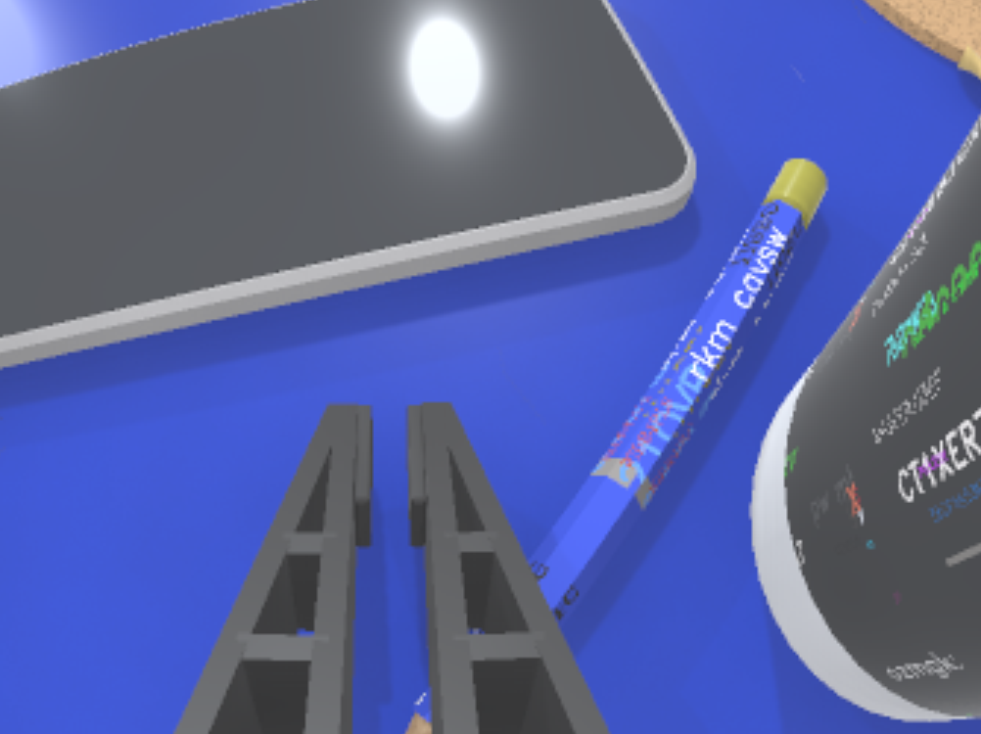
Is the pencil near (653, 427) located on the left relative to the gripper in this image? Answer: No.
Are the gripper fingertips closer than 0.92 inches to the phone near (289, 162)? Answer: No.
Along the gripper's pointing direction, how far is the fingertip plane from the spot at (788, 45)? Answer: 7.0 centimeters.
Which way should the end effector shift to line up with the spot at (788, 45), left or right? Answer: Right.
